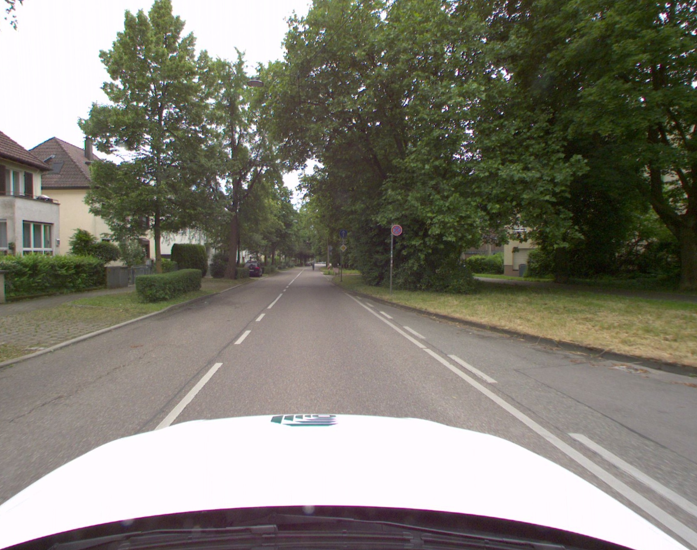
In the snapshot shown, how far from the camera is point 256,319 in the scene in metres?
10.8

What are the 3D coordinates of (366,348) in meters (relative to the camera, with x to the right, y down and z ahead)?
(0.27, 1.30, 7.26)

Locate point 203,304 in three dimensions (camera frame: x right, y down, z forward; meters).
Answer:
(-5.65, 1.14, 14.83)

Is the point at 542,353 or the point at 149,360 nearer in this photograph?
the point at 149,360

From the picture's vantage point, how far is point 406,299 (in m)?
15.3

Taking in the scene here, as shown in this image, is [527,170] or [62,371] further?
[527,170]

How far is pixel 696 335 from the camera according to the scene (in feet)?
25.8

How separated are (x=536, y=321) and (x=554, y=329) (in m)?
1.11

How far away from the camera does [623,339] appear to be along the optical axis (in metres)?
7.59

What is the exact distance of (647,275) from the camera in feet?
85.2

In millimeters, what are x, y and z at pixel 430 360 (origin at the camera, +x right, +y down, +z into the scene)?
(1223, 1313, 6454)

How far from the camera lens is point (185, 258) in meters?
30.4

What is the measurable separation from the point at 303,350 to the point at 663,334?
21.1 feet

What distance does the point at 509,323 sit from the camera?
9.36 m

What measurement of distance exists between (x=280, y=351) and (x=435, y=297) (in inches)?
368

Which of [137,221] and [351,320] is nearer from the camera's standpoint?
[351,320]

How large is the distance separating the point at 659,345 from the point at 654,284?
55.8 feet

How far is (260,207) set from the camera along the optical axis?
28.7 m

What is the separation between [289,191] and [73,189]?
93.8 feet

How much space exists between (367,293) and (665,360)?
13.0 metres

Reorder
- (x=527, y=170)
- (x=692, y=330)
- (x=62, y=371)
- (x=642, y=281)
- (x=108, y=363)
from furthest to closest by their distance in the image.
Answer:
(x=642, y=281) → (x=527, y=170) → (x=692, y=330) → (x=108, y=363) → (x=62, y=371)

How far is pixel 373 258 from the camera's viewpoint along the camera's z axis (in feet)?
70.0

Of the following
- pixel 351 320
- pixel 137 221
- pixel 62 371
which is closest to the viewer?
pixel 62 371
